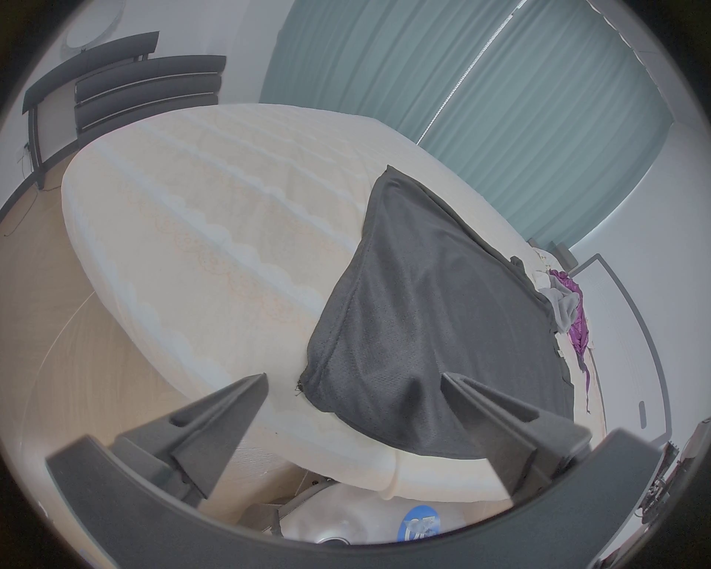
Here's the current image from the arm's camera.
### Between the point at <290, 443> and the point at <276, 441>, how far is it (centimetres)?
0.8 centimetres

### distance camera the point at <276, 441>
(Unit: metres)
0.086 metres

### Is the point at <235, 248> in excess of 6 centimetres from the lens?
yes

